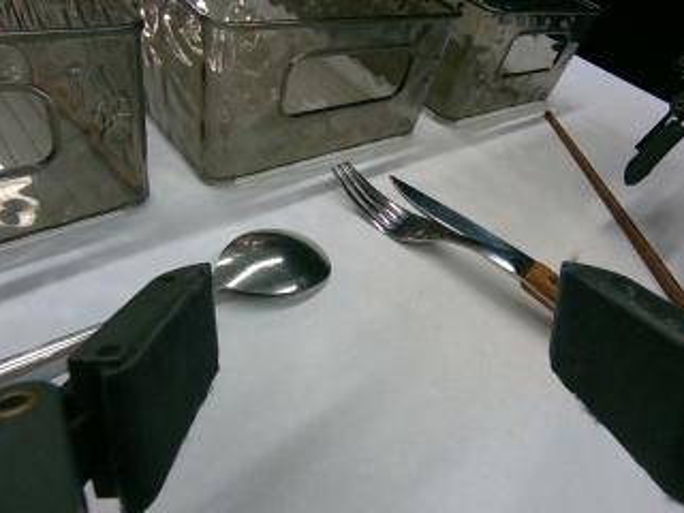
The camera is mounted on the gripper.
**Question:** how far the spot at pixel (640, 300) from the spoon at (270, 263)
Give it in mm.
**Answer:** Looks like 140 millimeters.

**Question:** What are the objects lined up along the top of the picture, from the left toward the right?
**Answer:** Translucent plastic bins

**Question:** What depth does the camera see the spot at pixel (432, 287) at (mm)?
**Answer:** Approximately 208 millimeters.

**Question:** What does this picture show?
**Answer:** A black two-fingered gripper is over a white surface with a spoon, a fork, a knife and a thin brown stick, in front of a row of see-through plastic bins.

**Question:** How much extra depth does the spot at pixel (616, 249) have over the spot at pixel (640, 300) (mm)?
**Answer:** It's 188 millimeters farther away.

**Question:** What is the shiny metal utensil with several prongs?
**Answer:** A fork

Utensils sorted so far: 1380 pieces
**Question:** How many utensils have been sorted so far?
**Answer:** So far, 1380 pieces have been sorted.

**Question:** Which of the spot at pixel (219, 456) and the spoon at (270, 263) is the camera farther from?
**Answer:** Probably the spoon at (270, 263).

